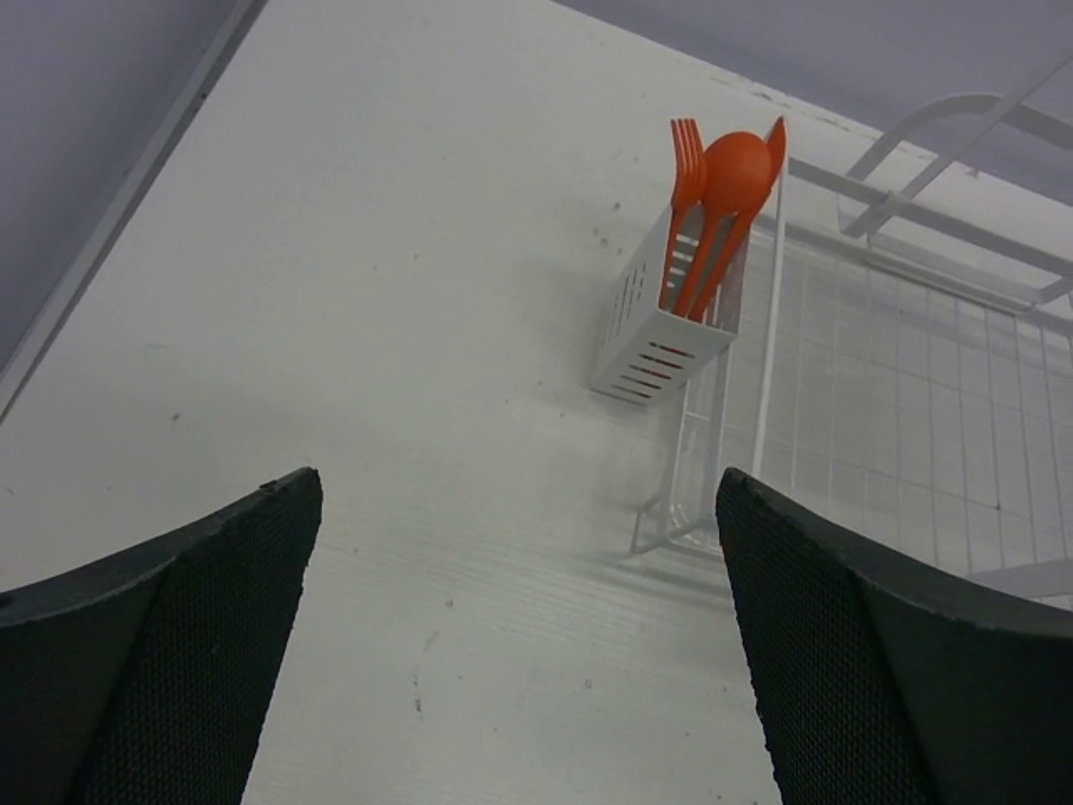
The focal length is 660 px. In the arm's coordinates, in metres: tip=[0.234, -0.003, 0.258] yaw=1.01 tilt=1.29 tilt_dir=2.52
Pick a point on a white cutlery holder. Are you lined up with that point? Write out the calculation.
White cutlery holder: at (646, 327)
Where the gripper would land if it went straight down: (428, 634)
Gap right in the image ≈ 0.100 m
Gap up in the image ≈ 0.151 m
Image right, in the arm's axes = (cos(yaw), sin(yaw)) = (cos(1.01), sin(1.01)) = (0.532, 0.847)
Image up, in the arm's axes = (-sin(yaw), cos(yaw)) = (-0.847, 0.532)
Move = gap right · image right + gap up · image up = 0.100 · (0.532, 0.847) + 0.151 · (-0.847, 0.532) = (-0.075, 0.165) m
Target = tip + move = (0.234, -0.003) + (-0.075, 0.165) = (0.159, 0.162) m
Length of the move = √((-0.075)² + 0.165²) = 0.181 m
Lined up (within 0.02 m)? 0.181 ≥ 0.02, so no
